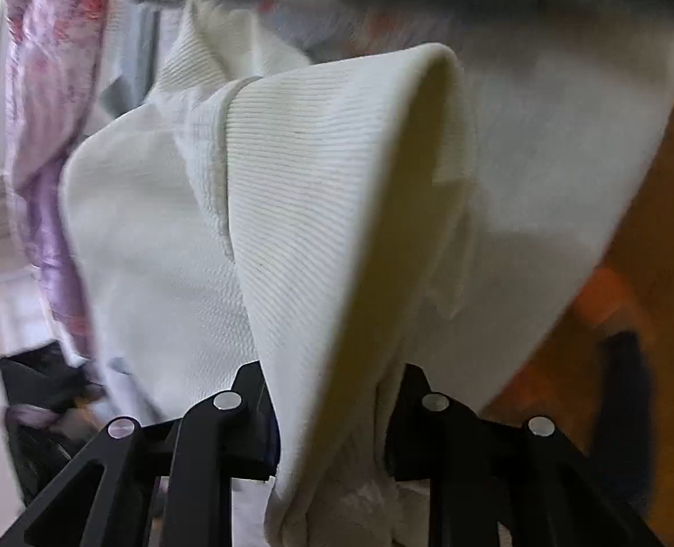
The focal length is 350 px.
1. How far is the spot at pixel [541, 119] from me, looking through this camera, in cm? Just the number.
12.8
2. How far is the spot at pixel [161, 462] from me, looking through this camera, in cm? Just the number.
6.5
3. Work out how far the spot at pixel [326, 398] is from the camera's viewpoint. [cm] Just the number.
6.8
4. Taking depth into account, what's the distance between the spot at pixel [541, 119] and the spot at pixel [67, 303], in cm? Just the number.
122.6
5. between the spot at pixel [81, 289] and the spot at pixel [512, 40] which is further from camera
spot at pixel [81, 289]
